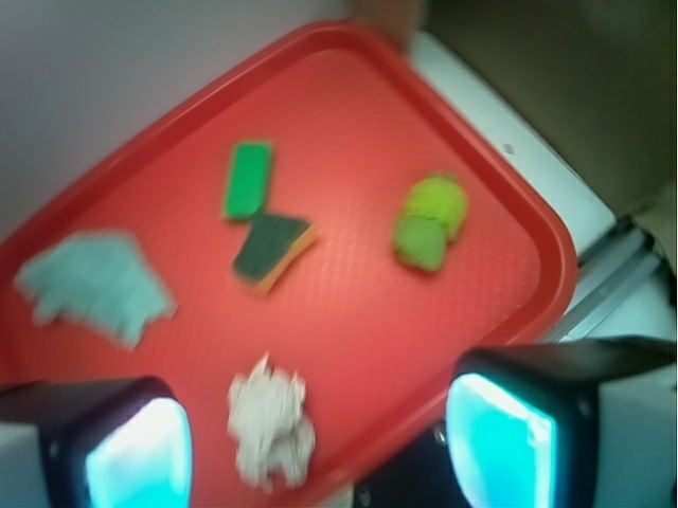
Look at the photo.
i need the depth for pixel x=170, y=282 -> around 269 mm
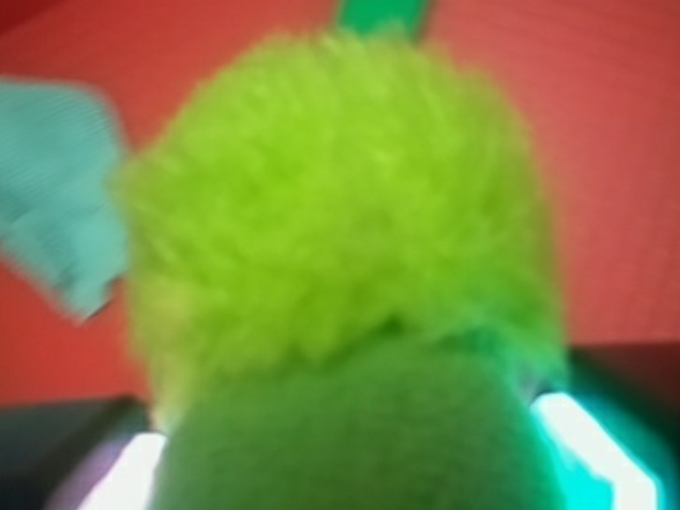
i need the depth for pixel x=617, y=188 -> around 214 mm
